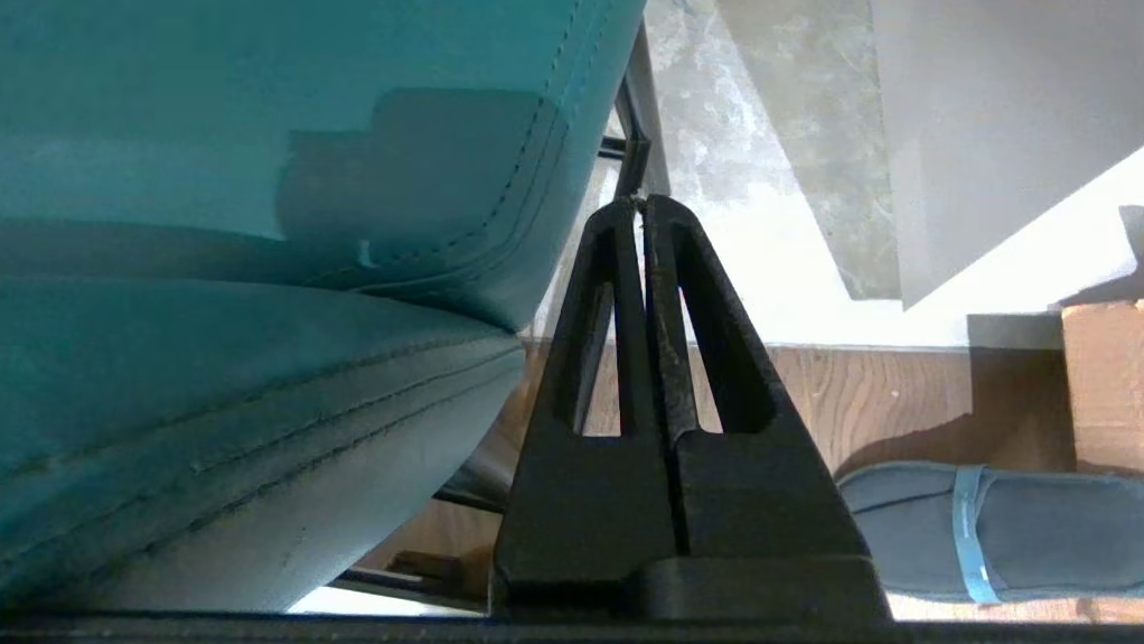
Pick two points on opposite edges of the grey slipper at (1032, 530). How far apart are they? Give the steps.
Real span ≈ 9.1 cm
Edges: (1027, 598), (1037, 474)
Apparent span = sqrt((1037 - 1027)^2 + (598 - 474)^2) = 124 px
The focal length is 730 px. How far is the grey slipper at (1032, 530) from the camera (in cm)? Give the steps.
Distance from the camera = focal length * real span / apparent span = 730 * 9.1 / 124 = 53.6 cm
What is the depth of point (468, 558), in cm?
63.3
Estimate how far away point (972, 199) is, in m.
0.582
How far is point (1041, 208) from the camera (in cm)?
46.9
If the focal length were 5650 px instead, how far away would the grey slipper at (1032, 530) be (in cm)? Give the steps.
Distance from the camera = focal length * real span / apparent span = 5650 * 9.1 / 124 = 414.6 cm
